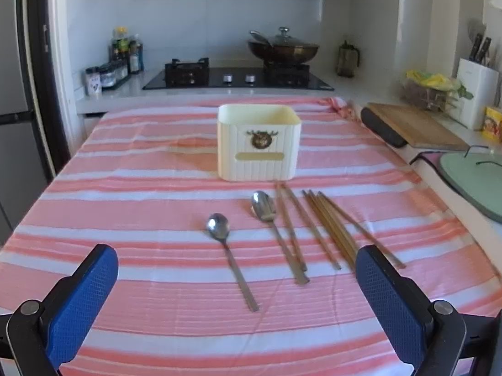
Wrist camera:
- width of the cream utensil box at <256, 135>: 15.4 cm
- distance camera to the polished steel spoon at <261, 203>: 47.5 cm
